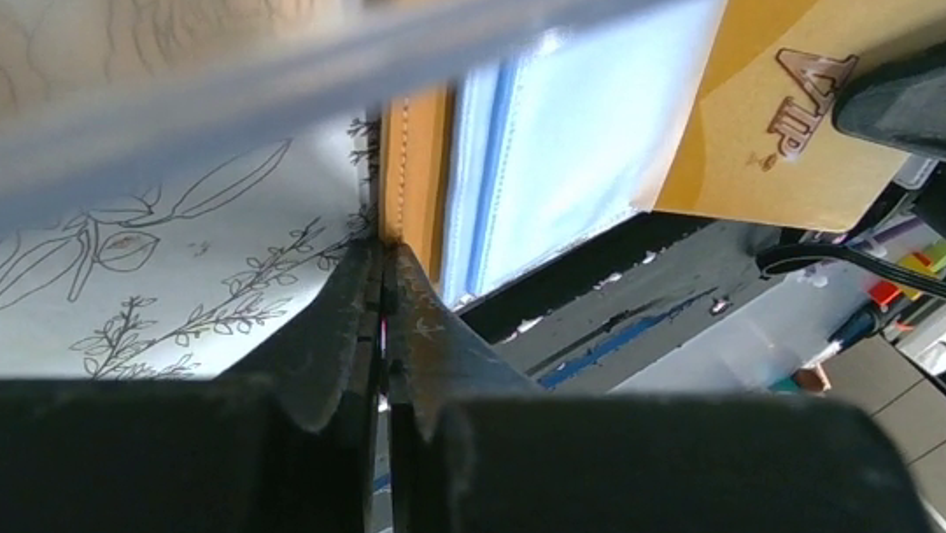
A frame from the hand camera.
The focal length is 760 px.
(1) You're trying to reach the grey leaf at [235, 177]. Move left or right?
A: right
B: left
Solution: B
(2) Can you tell how far the grey leaf at [235, 177] is from the camera?
A: 115mm
B: 61mm
Solution: A
